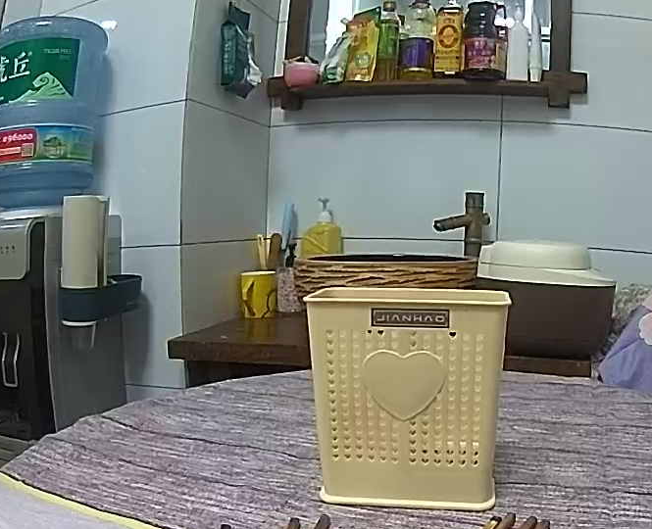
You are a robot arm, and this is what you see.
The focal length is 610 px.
Checking: how far is the spot at pixel [389, 148] from my camera right now? Tell me briefly. Answer: About 147 centimeters.
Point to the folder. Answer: I can't see the folder here.
Give a pixel on a cream perforated utensil holder, and its distance along the optical axis in centimeters. Answer: [408, 400], 40 centimeters
Okay, the spot at pixel [32, 102] versus the spot at pixel [453, 162]: which one's closer to the camera? Tell me briefly. Answer: The spot at pixel [32, 102], it seems.
